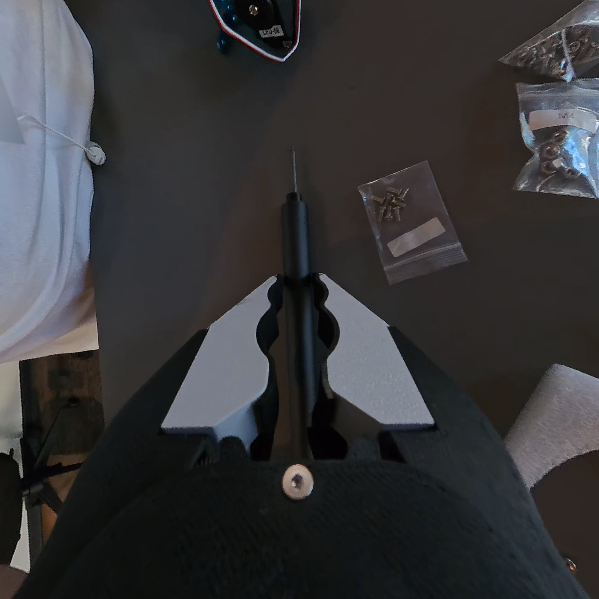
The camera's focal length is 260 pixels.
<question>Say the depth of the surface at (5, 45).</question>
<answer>167 mm</answer>
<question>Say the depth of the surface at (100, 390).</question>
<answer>1450 mm</answer>
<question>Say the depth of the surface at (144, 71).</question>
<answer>212 mm</answer>
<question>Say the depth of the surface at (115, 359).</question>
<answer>204 mm</answer>
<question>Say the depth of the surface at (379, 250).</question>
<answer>153 mm</answer>
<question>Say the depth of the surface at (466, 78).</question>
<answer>145 mm</answer>
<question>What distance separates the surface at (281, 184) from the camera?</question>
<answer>173 mm</answer>
